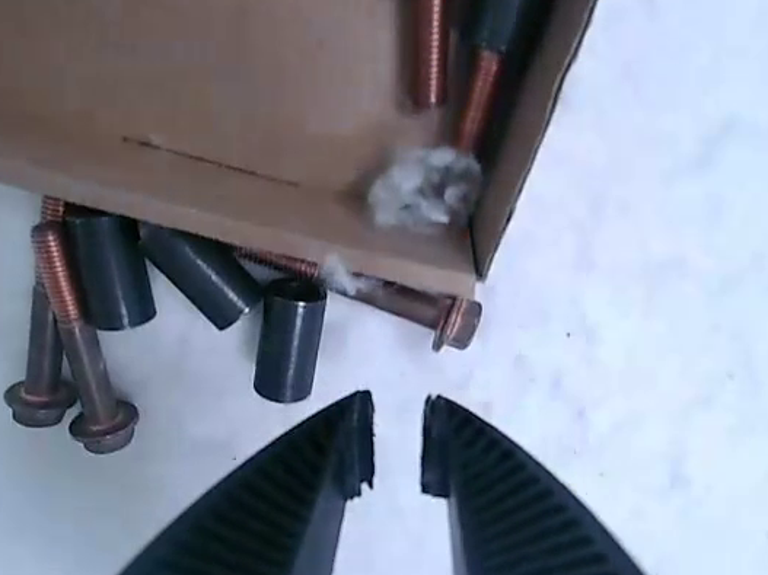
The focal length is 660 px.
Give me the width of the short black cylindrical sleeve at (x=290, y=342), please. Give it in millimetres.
16mm

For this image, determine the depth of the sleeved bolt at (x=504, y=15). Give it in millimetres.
149mm

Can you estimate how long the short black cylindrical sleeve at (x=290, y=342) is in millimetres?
36mm

